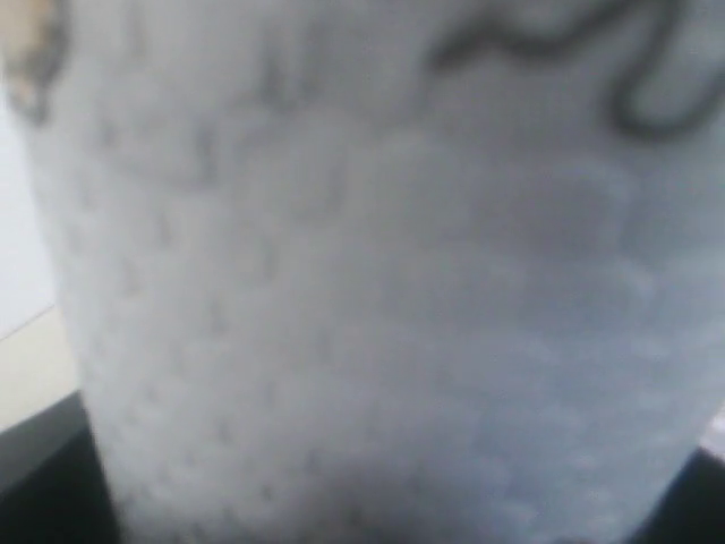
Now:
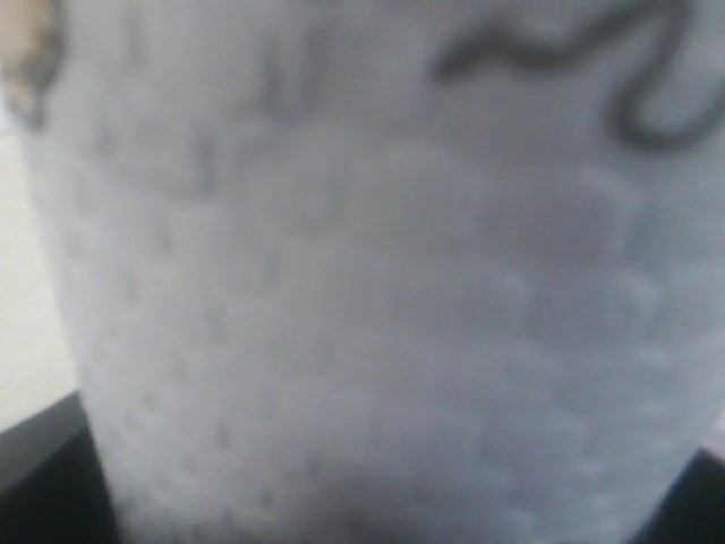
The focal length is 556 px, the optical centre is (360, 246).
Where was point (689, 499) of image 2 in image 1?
on the gripper
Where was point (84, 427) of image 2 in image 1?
on the gripper
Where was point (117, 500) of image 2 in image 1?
on the gripper
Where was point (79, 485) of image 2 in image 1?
on the gripper
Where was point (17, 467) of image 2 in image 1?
on the gripper
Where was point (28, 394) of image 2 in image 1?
out of view
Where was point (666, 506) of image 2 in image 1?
on the gripper
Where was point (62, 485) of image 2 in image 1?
on the gripper
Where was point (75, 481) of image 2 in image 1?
on the gripper
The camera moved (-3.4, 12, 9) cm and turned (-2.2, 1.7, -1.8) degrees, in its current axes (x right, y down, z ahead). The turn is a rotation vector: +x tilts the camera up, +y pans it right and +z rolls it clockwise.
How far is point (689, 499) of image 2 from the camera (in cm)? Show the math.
Match in image 1: it moves with the camera, so can't triangulate
Estimated depth ≈ 5.8 cm
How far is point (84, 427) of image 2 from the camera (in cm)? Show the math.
Match in image 1: it moves with the camera, so can't triangulate
Estimated depth ≈ 7.1 cm
